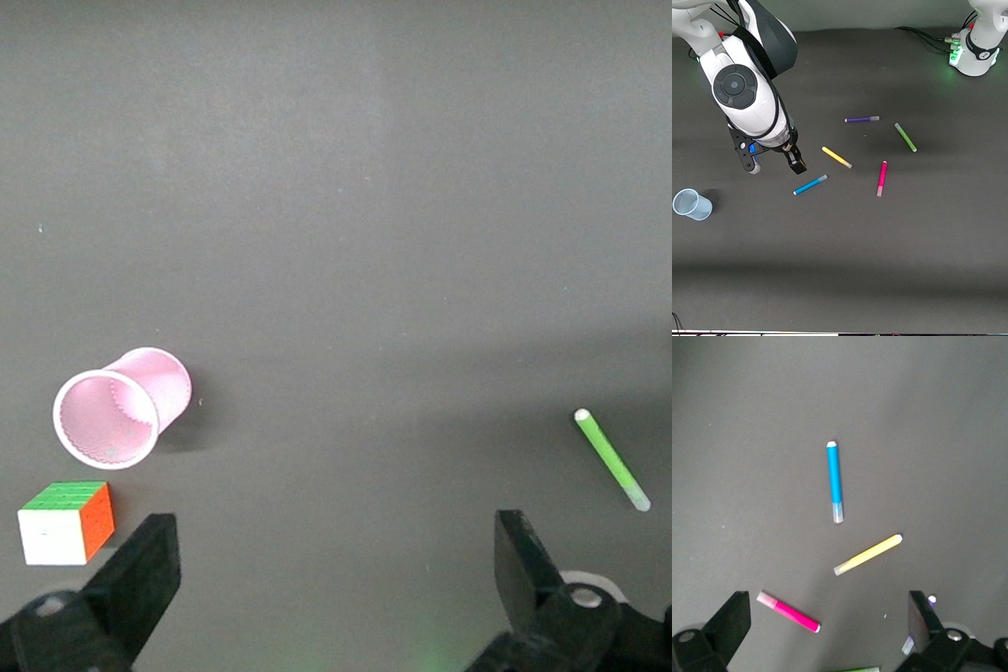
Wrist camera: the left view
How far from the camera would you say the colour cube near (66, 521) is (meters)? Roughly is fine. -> 0.54 meters
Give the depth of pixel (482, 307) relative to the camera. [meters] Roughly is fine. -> 0.52 meters
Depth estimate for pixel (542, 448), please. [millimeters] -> 548 millimeters
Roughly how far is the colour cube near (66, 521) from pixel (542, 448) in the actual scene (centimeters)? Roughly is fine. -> 48 centimeters
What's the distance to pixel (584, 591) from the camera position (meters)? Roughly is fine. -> 0.10 meters
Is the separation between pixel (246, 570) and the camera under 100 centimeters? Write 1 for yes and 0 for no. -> 1
